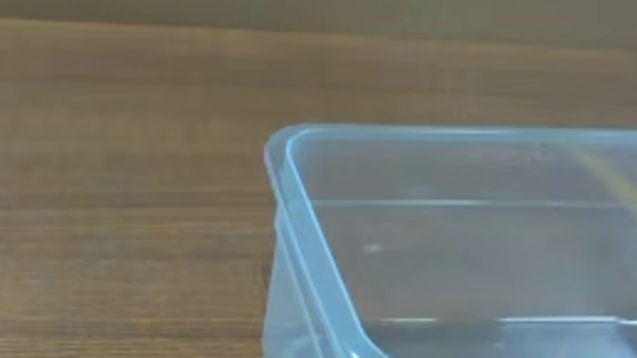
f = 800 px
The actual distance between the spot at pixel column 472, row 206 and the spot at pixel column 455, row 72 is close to 11.2 in.
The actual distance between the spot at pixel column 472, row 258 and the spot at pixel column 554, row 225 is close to 1.4 in.
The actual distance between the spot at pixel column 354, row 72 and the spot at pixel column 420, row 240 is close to 10.0 in.
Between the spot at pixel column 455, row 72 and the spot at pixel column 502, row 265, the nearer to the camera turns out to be the spot at pixel column 502, row 265.
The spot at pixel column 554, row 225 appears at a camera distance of 14.7 in.
